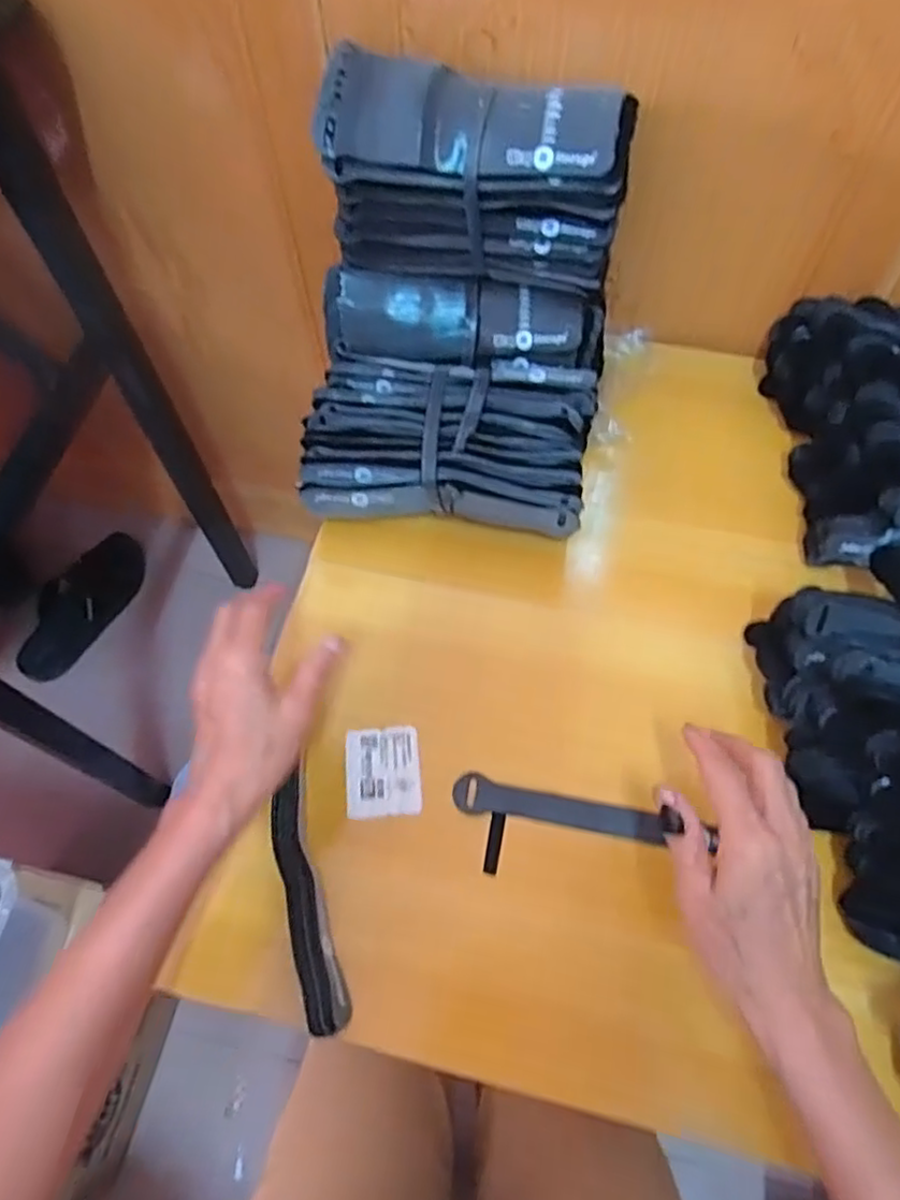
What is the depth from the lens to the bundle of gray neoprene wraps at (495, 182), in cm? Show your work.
Edges: (313, 140), (626, 194)
Physical size across the view ≈ 22.9 cm
Size in pixels = sqrt((626 - 313)^2 + (194 - 140)^2) = 318 px
Focal length ≈ 700 px
Distance from the camera = focal length * physical size / size in pixels = 700 * 22.9 / 318 = 50.4 cm
